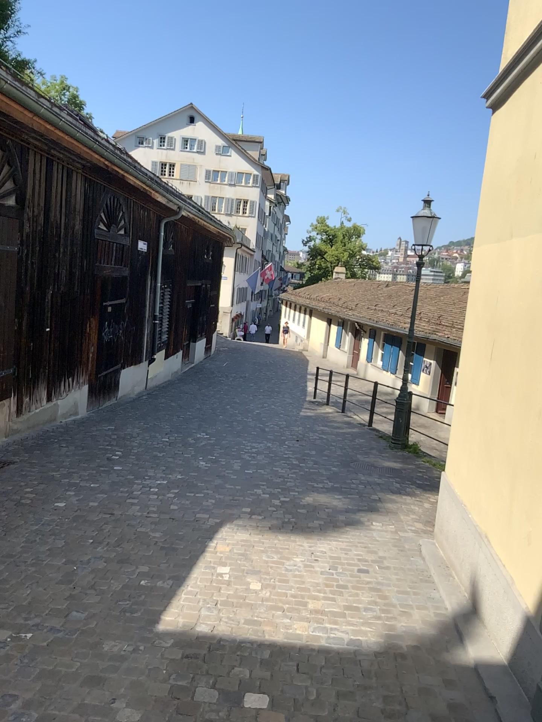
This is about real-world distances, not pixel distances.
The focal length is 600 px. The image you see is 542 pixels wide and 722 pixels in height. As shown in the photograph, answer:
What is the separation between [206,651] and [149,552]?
4.53 ft

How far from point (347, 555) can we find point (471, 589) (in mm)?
1010

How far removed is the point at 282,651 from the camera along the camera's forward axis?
2973 mm

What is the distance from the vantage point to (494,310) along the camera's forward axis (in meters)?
3.87

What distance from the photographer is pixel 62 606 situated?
3.30 m

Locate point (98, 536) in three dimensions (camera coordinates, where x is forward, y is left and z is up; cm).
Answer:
(445, 128, -130)

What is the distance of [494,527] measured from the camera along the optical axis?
3385 millimetres

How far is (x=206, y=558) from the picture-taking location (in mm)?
4156

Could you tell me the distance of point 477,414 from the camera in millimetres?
3977

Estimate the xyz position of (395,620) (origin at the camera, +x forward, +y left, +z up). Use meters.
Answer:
(3.43, -0.70, -1.49)

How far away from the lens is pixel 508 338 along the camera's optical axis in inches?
138

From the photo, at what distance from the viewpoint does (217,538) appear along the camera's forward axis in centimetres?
455

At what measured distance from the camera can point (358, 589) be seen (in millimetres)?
3824

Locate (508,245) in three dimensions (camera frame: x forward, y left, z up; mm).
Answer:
(3854, -1505, 725)

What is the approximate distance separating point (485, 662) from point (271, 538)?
197 cm

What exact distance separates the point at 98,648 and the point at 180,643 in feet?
1.28
